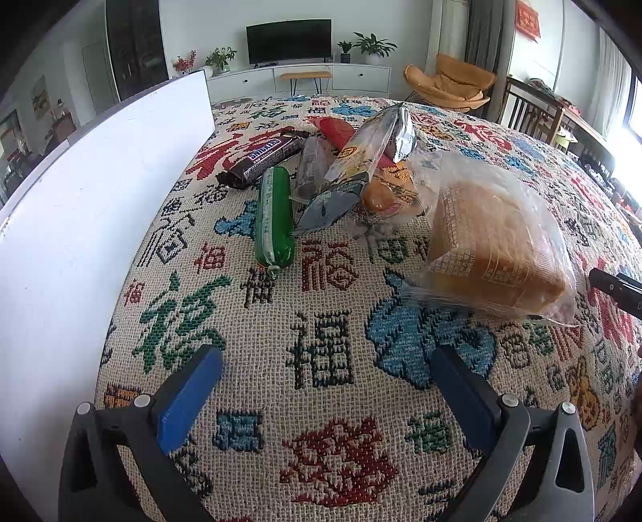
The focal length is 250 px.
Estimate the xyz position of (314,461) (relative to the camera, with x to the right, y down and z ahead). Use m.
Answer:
(-0.004, 0.077, 0.082)

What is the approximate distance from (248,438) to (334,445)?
0.122 feet

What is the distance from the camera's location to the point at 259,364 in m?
0.11

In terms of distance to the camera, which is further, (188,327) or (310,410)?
(188,327)

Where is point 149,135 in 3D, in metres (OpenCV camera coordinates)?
(-0.147, -0.117, 0.142)

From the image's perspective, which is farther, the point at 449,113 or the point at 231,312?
the point at 449,113

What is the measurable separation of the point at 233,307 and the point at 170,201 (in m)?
0.14

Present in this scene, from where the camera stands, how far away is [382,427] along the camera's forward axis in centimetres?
9.1

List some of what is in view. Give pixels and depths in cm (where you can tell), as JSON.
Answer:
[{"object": "silver snack packet", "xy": [361, 160], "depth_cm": 13.1}, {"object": "white board", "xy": [100, 200]}, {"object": "clear bag", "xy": [493, 241]}, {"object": "green sausage stick", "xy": [274, 217], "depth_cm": 13.6}, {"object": "tablecloth", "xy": [321, 401], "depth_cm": 9.8}, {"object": "red stick", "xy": [341, 132], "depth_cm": 21.2}]

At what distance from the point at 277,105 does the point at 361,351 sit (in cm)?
42.2

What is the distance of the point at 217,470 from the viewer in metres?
0.08

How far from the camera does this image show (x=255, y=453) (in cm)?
8.3

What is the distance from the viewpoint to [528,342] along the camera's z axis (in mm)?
108

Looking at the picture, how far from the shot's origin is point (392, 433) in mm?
89

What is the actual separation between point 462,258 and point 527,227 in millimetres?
51

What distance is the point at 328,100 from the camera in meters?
0.36

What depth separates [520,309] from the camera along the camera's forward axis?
0.10 m

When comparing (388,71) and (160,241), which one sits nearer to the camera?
(160,241)
